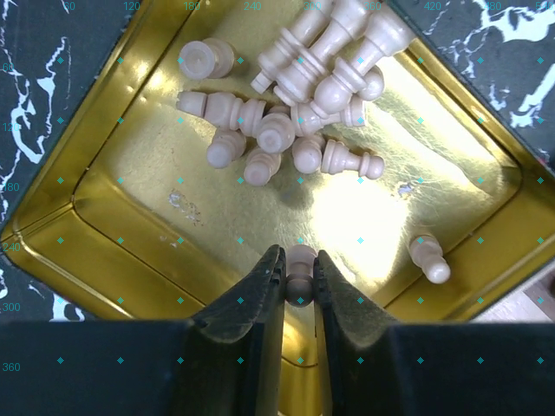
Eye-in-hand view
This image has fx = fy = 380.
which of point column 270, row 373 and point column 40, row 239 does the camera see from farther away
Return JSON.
{"answer": "point column 40, row 239"}
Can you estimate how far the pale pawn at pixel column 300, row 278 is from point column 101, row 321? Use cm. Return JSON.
{"answer_cm": 10.1}
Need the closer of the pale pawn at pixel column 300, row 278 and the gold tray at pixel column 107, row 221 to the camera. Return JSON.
{"answer": "pale pawn"}
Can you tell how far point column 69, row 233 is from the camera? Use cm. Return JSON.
{"answer_cm": 19.0}
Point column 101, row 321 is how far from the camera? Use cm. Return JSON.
{"answer_cm": 3.5}
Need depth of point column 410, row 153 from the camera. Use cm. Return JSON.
{"answer_cm": 17.5}
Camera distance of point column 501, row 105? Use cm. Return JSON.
{"answer_cm": 16.6}
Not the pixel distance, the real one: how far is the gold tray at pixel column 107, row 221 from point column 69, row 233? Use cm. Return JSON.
{"answer_cm": 1.9}
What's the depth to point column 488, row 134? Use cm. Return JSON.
{"answer_cm": 16.7}
